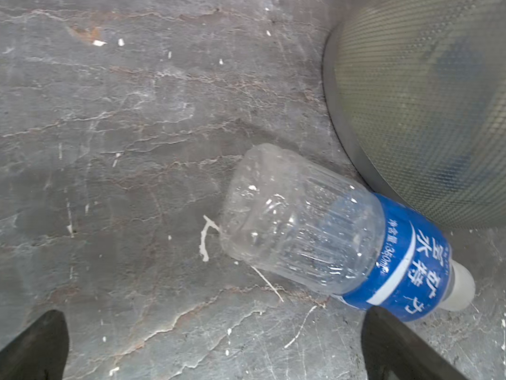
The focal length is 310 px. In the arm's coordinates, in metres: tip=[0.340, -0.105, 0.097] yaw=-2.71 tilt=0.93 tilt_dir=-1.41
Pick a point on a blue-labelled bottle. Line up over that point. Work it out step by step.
Blue-labelled bottle: at (341, 236)
Spot straight below the gripper: (159, 319)
Gap right in the picture ≈ 0.084 m
Gap up in the picture ≈ 0.037 m
Picture right, in the arm's axes = (cos(yaw), sin(yaw)) = (cos(-2.71), sin(-2.71)) = (-0.908, -0.418)
Picture up, in the arm's axes = (-sin(yaw), cos(yaw)) = (0.418, -0.908)
Move = gap right × picture right + gap up × picture up = 0.084 × (-0.908, -0.418) + 0.037 × (0.418, -0.908) = (-0.061, -0.069) m
Goal = tip + move = (0.340, -0.105) + (-0.061, -0.069) = (0.279, -0.174) m
Length of the move = √((-0.061)² + (-0.069)²) = 0.092 m
Lined up to begin with (within 0.02 m)? 0.092 ≥ 0.02, so no
